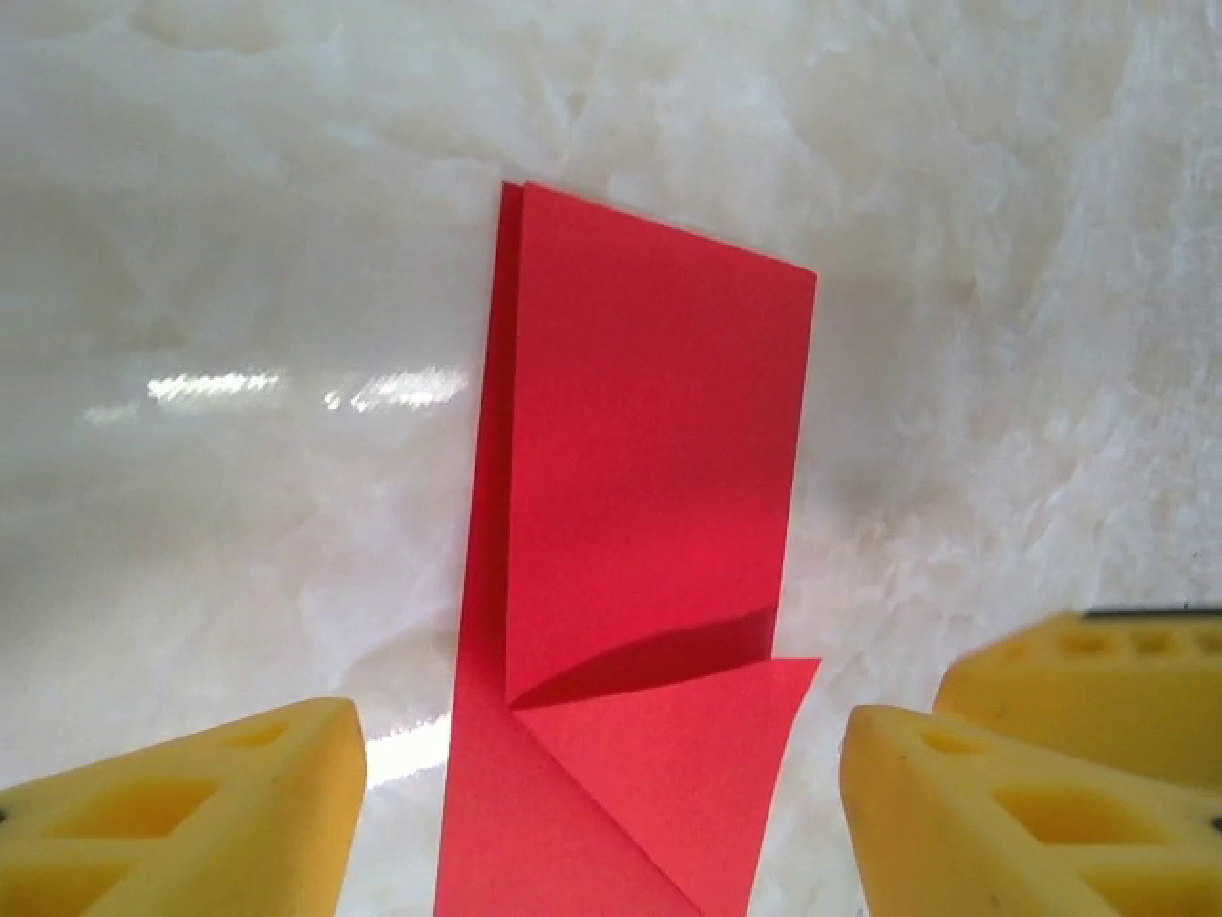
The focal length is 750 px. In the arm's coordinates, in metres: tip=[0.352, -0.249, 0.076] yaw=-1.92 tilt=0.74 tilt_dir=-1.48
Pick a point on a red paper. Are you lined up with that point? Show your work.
Red paper: at (625, 707)
Where the gripper would land, going straight down: (392, 604)
Offset right in the image ~ 0.055 m
Offset up in the image ~ -0.037 m
Image right, in the arm's axes = (cos(yaw), sin(yaw)) = (cos(-1.92), sin(-1.92)) = (-0.342, -0.940)
Image up, in the arm's axes = (-sin(yaw), cos(yaw)) = (0.940, -0.342)
Move = offset right * image right + offset up * image up = 0.055 * (-0.342, -0.940) + (-0.037) * (0.940, -0.342) = (-0.054, -0.039) m
New position = tip + move = (0.352, -0.249) + (-0.054, -0.039) = (0.298, -0.288) m
Distance to move = sqrt((-0.054)**2 + (-0.039)**2) = 0.067 m
Lined up (within 0.02 m)? 0.067 >= 0.02, so no
